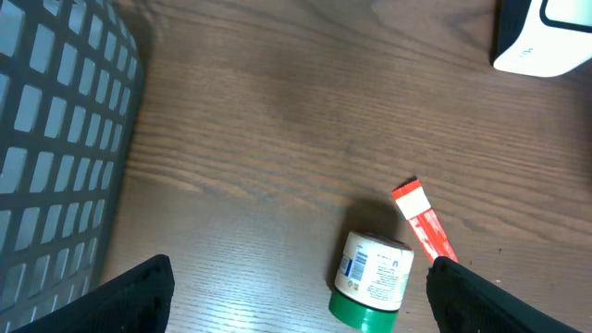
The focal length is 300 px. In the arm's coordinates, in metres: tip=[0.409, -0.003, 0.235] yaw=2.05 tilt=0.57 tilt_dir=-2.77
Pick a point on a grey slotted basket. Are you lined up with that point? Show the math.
Grey slotted basket: pixel (72, 74)
Spot straight below the gripper: (282, 220)
Gap right in the image: about -0.147 m
Gap up in the image: about 0.106 m
Image right, in the arm's axes = (cos(yaw), sin(yaw)) = (cos(2.05), sin(2.05)) = (-0.461, 0.887)
Image up, in the arm's axes = (-sin(yaw), cos(yaw)) = (-0.887, -0.461)
Move = gap right * image right + gap up * image up = -0.147 * (-0.461, 0.887) + 0.106 * (-0.887, -0.461) = (-0.026, -0.179) m
New position = tip + move = (0.409, -0.003) + (-0.026, -0.179) = (0.383, -0.182) m
Length of the move = sqrt((-0.026)^2 + (-0.179)^2) = 0.181 m
Lined up (within 0.02 m)? 0.181 >= 0.02, so no
